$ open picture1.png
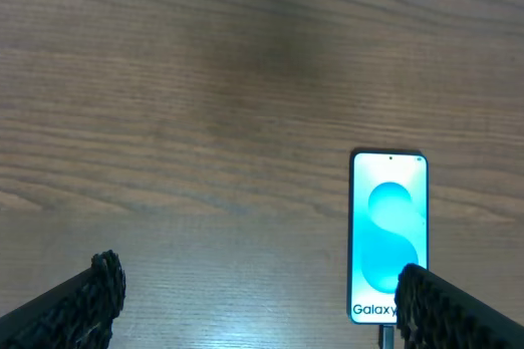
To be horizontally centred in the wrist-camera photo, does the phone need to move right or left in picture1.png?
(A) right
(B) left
B
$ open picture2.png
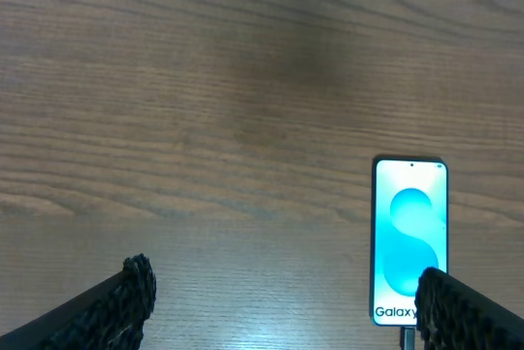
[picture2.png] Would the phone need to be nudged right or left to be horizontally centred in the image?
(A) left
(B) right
A
